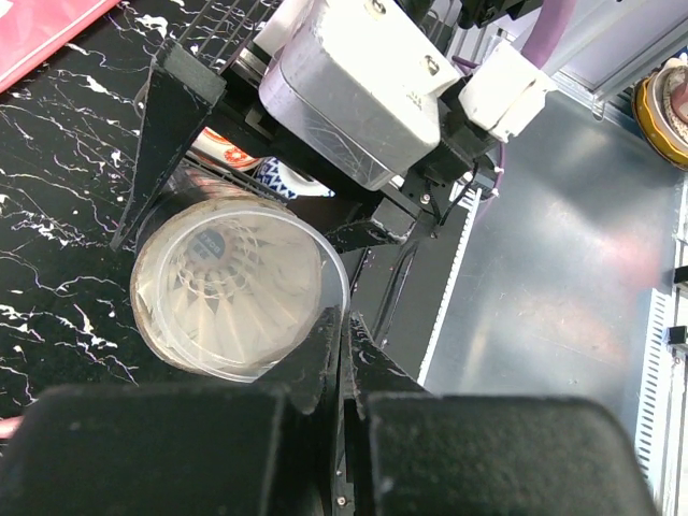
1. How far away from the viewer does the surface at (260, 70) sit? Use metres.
Somewhere near 0.15 m.
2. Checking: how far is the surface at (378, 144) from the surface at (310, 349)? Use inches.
About 2 in.
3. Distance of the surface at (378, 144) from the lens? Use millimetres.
104 mm from the camera.
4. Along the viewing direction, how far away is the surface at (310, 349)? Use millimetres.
Estimated at 101 mm.
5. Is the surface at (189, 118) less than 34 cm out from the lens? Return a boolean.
True
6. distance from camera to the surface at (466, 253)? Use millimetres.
The camera is 603 mm from the surface at (466, 253).
